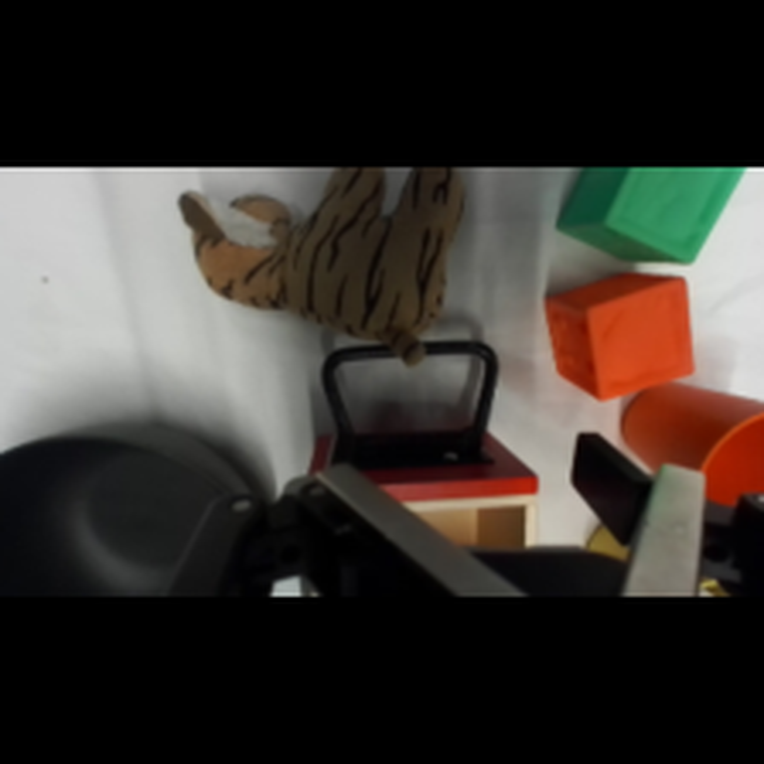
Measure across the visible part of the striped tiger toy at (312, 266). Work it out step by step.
Physical size: about 12.4 cm
Opposite edges: (199, 266), (445, 266)
Apparent size = 445 - 199 = 246 px
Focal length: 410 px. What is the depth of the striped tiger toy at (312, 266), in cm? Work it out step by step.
Distance from the camera = focal length * physical size / apparent size = 410 * 12.4 / 246 = 20.7 cm
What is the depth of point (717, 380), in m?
0.298
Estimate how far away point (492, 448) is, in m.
0.252
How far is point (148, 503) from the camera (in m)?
0.292
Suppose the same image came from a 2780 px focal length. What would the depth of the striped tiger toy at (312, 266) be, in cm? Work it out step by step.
Distance from the camera = focal length * physical size / apparent size = 2780 * 12.4 / 246 = 140.1 cm
